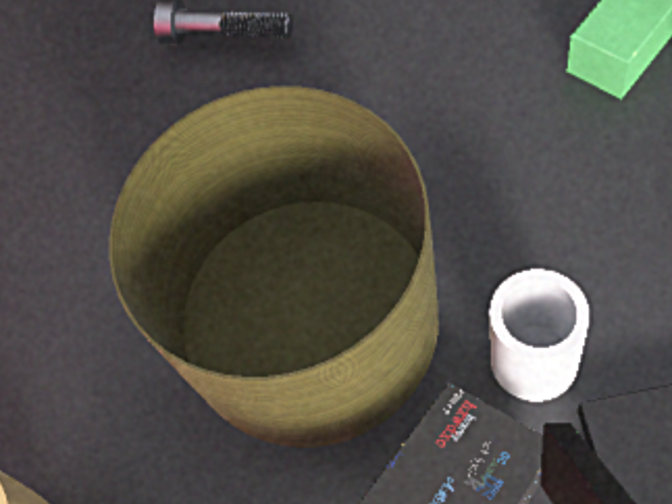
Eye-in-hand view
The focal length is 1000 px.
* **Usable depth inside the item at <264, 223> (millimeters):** 89mm
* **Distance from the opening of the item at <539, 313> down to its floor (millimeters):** 47mm
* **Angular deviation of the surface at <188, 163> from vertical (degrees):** 0 degrees
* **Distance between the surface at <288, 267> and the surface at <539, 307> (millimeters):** 109mm
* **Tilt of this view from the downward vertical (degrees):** 26 degrees
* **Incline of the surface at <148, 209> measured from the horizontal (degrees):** 89 degrees
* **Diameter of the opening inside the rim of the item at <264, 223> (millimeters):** 110mm
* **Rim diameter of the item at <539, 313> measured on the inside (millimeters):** 26mm
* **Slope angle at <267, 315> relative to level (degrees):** 0 degrees
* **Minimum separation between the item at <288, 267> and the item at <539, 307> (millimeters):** 21mm
